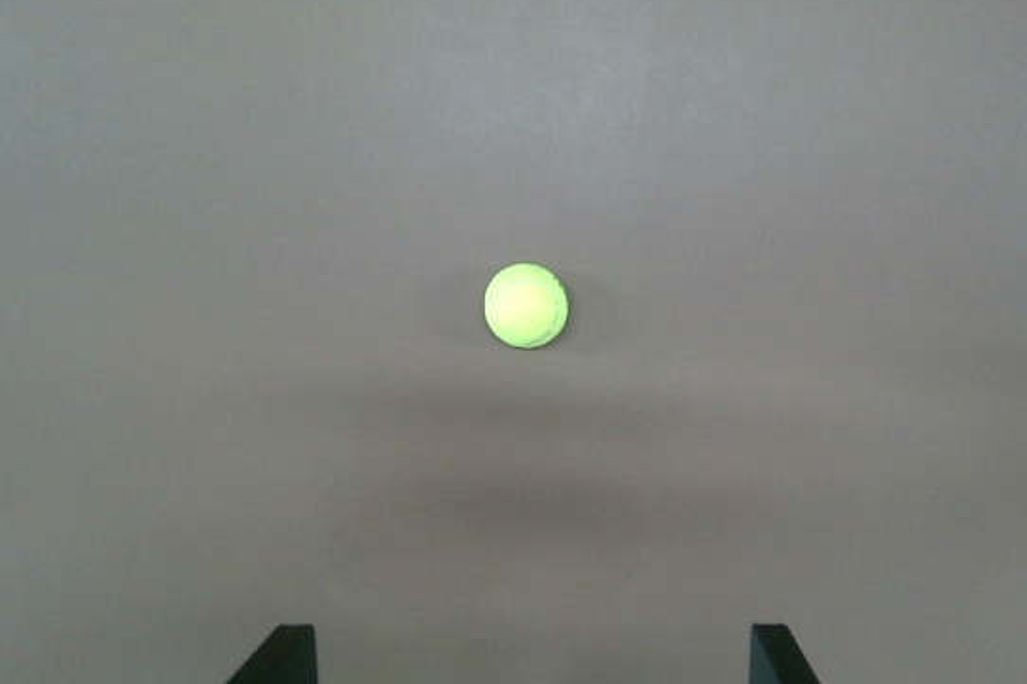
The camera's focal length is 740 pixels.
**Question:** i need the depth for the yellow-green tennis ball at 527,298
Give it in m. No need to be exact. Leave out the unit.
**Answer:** 0.55

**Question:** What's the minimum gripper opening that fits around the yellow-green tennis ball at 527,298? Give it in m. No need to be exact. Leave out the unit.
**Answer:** 0.06

